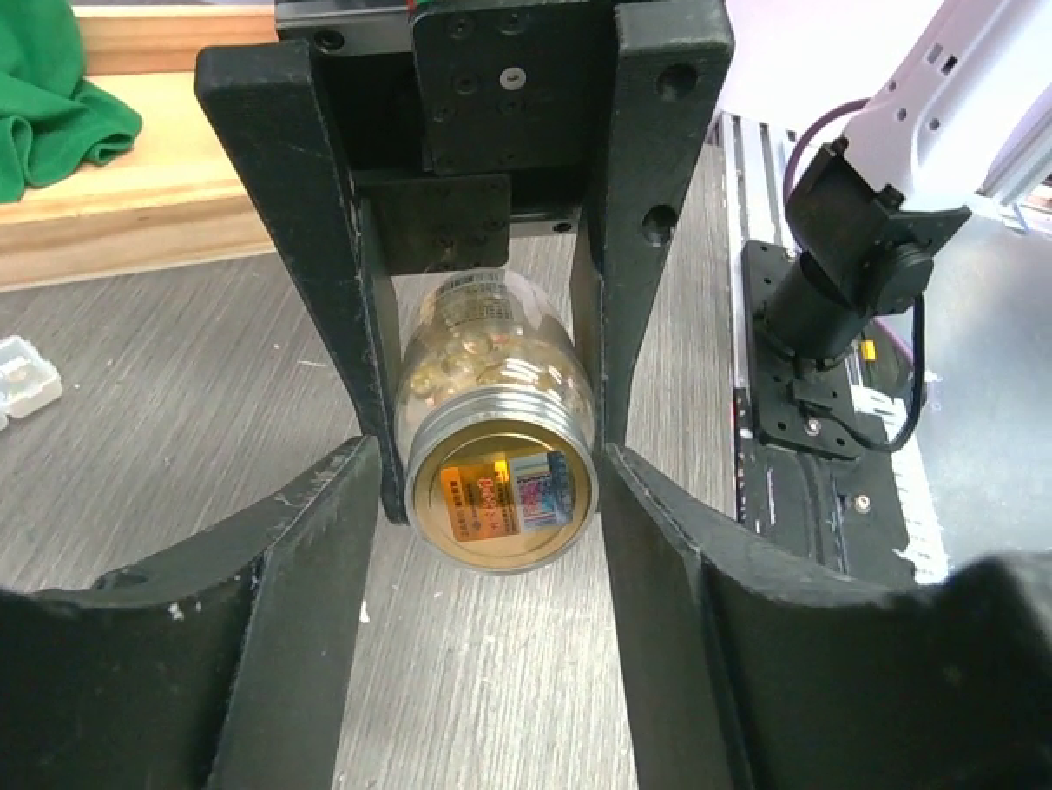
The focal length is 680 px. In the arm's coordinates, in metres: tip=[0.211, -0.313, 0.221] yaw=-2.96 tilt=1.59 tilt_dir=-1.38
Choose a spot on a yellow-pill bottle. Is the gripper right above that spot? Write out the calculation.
Yellow-pill bottle: at (493, 415)
Going straight down, the gripper lands at: (486, 453)
Gap right in the picture ≈ -0.002 m
Gap up in the picture ≈ -0.003 m
Picture right, in the arm's axes = (cos(yaw), sin(yaw)) = (cos(-2.96), sin(-2.96)) = (-0.984, -0.181)
Picture up, in the arm's axes = (-sin(yaw), cos(yaw)) = (0.181, -0.984)
Move = gap right · picture right + gap up · picture up = -0.002 · (-0.984, -0.181) + (-0.003) · (0.181, -0.984) = (0.001, 0.003) m
Target = tip + move = (0.211, -0.313) + (0.001, 0.003) = (0.212, -0.310) m
Distance to move = √(0.001² + 0.003²) = 0.003 m
Lined up (within 0.02 m)? 0.003 < 0.02, so yes
